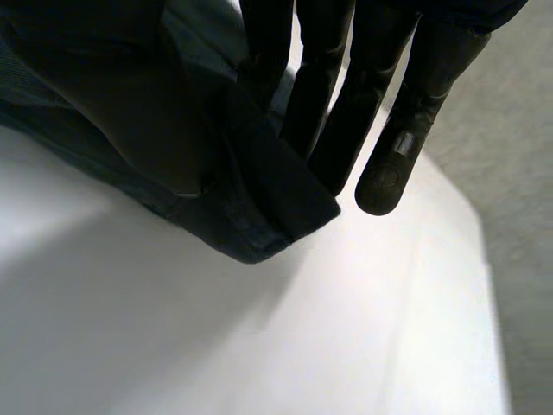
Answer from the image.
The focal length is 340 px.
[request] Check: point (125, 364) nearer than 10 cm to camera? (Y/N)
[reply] N
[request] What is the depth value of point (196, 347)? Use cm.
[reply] 15.9 cm
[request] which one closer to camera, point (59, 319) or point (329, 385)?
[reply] point (59, 319)
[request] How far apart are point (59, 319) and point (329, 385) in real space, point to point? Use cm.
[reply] 14.4 cm
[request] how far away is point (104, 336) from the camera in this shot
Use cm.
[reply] 13.9 cm
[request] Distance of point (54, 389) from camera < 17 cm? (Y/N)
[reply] Y
